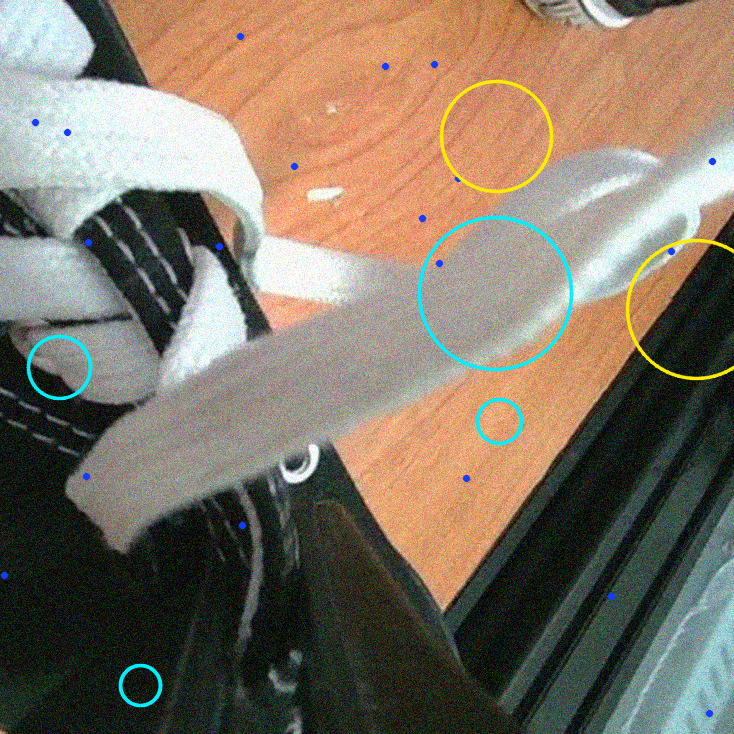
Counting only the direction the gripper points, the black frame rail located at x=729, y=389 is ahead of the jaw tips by 17.9 cm.
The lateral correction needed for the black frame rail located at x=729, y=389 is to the right.
